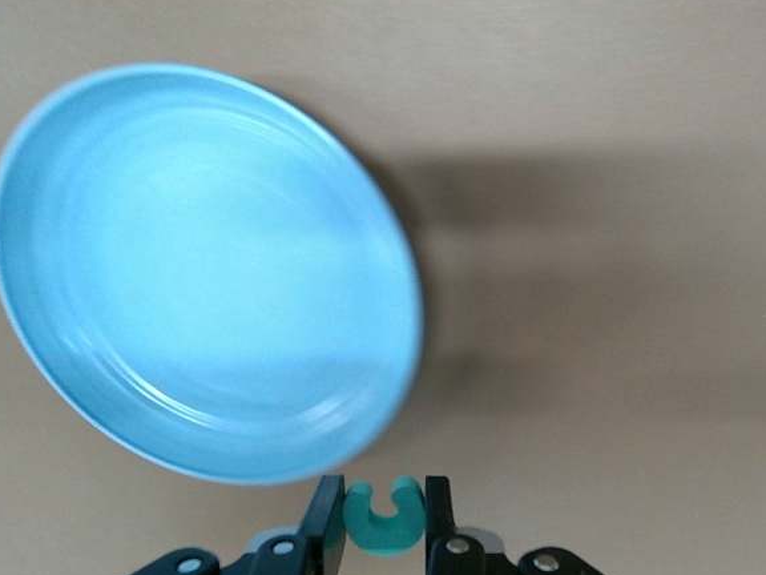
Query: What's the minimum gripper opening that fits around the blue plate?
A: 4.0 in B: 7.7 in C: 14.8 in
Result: B
